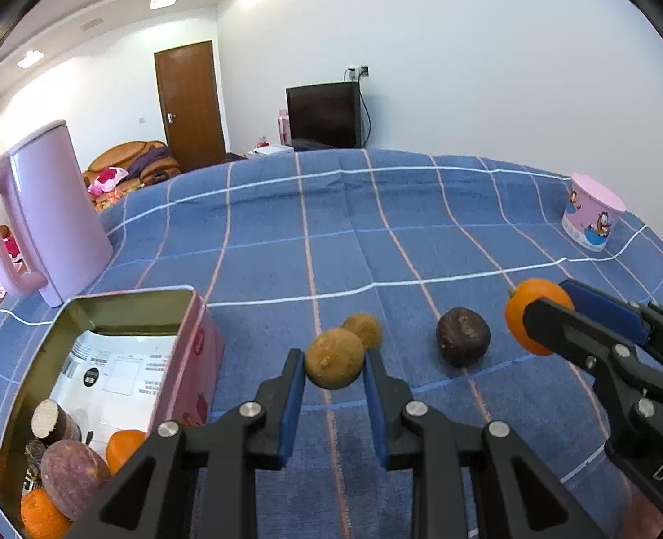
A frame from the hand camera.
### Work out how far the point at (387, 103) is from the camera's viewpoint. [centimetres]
I'd say 132 cm.

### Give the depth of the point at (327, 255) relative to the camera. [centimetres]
The camera is 25 cm from the point at (327, 255).

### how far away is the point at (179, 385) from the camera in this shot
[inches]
Close to 4 in.

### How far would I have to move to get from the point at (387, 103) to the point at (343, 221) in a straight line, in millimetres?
About 1376 mm, straight-line.

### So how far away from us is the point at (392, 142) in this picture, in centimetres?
Maybe 142 cm.

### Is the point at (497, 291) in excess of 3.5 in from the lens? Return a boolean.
True

